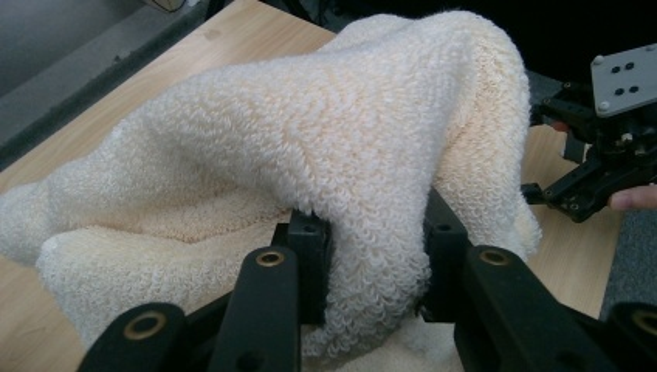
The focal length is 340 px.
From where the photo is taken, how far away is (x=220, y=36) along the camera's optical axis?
1.601ft

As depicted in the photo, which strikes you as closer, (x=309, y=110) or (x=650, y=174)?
(x=309, y=110)

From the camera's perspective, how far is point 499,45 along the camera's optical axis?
0.311 feet

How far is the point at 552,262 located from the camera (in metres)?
0.331

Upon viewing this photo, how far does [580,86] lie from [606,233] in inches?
6.15

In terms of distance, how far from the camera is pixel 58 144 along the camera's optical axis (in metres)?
0.397

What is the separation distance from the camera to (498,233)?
95 millimetres

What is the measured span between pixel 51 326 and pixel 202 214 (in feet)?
1.026

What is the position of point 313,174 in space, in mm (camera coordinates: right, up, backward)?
(-3, 3, -78)

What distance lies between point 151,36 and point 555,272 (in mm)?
1595

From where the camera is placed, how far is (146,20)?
142.0 cm

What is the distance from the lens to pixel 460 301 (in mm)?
77

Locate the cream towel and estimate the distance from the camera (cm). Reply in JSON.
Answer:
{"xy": [333, 163], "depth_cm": 7.8}

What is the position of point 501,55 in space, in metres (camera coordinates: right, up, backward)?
(0.049, 0.037, -0.094)

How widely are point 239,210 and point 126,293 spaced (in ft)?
0.128

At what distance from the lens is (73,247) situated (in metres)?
0.102

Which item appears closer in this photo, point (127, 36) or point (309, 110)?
point (309, 110)

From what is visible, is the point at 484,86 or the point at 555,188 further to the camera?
the point at 555,188
